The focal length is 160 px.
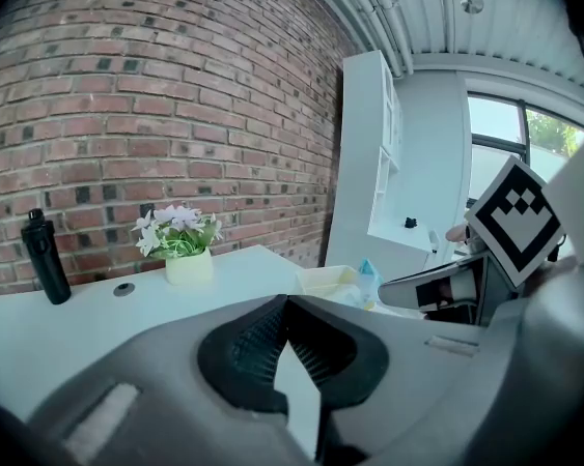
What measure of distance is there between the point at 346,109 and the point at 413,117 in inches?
51.35

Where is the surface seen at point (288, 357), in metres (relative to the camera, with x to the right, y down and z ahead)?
(-0.003, 0.201, 0.216)

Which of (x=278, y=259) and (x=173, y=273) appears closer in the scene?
(x=173, y=273)

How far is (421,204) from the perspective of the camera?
1.443 meters

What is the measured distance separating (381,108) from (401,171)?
1.090 meters

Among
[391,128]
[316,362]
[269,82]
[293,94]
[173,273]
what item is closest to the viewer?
[316,362]

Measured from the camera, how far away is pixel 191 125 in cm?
33.5

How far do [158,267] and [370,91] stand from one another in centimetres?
127.0

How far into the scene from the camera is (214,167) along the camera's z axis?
1.415 ft

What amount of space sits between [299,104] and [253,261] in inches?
28.59

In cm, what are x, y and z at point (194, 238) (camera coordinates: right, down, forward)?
(-23.2, 1.7, 33.5)

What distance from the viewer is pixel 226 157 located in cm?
45.2

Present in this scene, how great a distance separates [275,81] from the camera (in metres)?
0.468

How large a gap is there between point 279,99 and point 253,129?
0.201m

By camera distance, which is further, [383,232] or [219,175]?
[383,232]

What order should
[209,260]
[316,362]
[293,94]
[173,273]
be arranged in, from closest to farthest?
[316,362]
[173,273]
[209,260]
[293,94]

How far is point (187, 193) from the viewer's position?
395 millimetres

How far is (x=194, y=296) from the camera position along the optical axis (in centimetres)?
30.6

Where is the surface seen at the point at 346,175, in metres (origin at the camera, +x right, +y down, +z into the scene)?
(0.327, -0.335, 0.858)

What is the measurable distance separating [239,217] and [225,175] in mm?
164

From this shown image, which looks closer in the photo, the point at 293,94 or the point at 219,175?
the point at 219,175

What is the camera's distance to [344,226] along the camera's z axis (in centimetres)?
93.6

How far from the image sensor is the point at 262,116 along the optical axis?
492 millimetres
